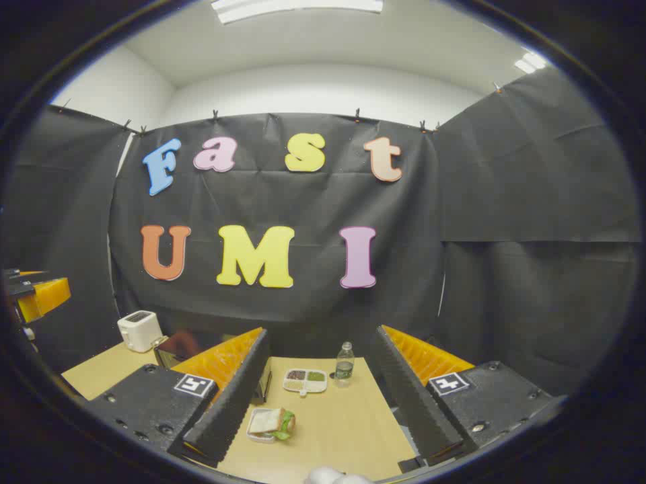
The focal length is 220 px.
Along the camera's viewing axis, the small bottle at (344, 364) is 24.1 inches out.
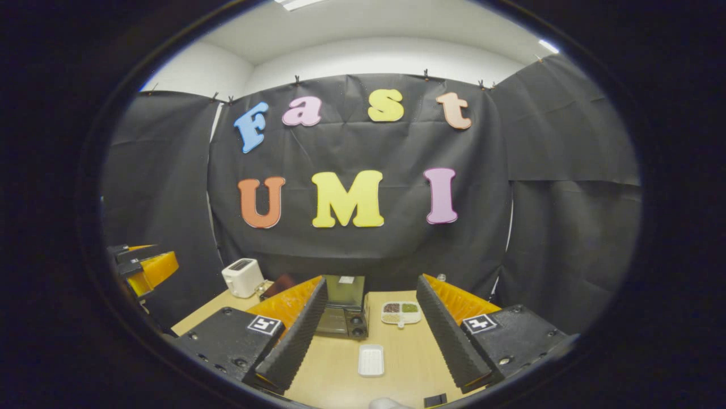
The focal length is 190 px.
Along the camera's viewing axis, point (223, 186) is 33.8 inches out.
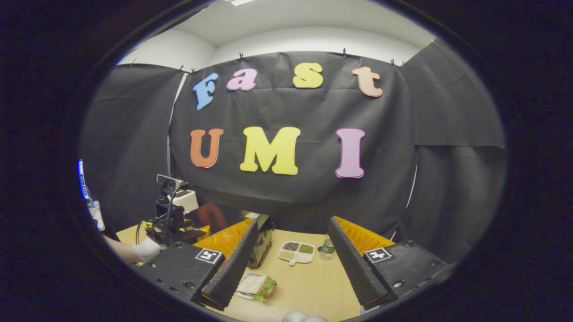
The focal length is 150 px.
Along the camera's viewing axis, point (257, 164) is 32.0 inches out.
